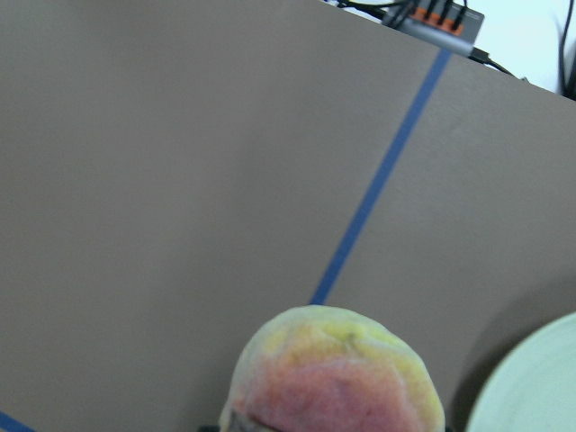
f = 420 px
- Camera distance of the point at x=220, y=193? In mm, please.
- 332mm
- Camera distance of the point at x=355, y=165? In mm, please.
- 331mm
- Camera distance of the point at x=135, y=157? In mm, please.
- 339mm
- Camera distance of the point at x=456, y=89? In mm, please.
- 337mm
- Camera distance of the point at x=64, y=291? In mm, please.
- 323mm
- Camera distance of the point at x=112, y=339? In mm, please.
- 315mm
